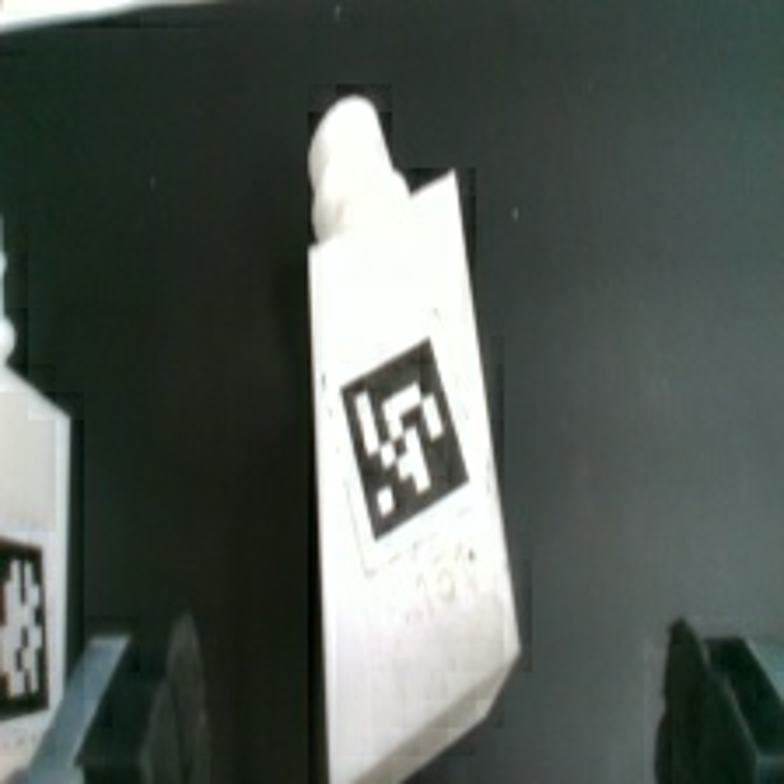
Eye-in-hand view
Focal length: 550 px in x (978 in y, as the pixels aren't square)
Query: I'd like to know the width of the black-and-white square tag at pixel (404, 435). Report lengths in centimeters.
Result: Looks like 1.9 centimeters.
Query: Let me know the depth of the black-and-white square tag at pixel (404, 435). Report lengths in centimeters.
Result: About 10.6 centimeters.
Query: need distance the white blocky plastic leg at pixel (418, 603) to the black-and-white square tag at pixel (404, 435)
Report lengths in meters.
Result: It's about 0.019 meters.
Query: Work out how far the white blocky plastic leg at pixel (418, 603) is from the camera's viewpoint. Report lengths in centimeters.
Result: I'd say 9.8 centimeters.
